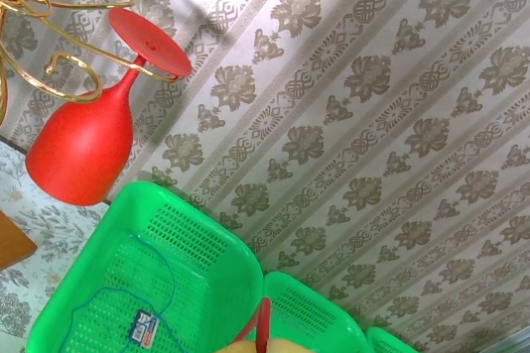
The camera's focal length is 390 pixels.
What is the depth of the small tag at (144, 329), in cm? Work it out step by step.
Real size ≈ 4.8 cm
Opposite edges: (140, 345), (149, 313)
Size in the image = √((149 - 140)² + (345 - 313)²) = 33 px
Distance = focal length × real size / size in the image = 390 × 4.8 / 33 = 56.7 cm
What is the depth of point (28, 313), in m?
0.45
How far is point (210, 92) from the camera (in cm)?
57.1
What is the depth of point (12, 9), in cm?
25.3
